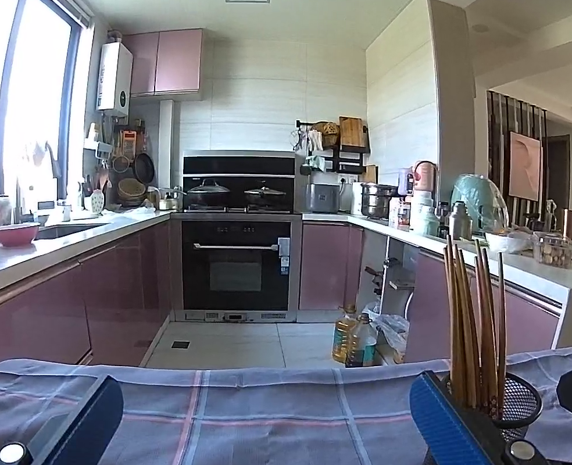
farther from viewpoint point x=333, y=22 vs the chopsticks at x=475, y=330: Point x=333, y=22.
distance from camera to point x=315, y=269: 8 feet.
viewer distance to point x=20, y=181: 4 feet.
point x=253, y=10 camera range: 7 feet.
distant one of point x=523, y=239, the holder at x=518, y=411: Point x=523, y=239.
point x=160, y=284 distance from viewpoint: 7 feet.
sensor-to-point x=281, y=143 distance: 10 feet.
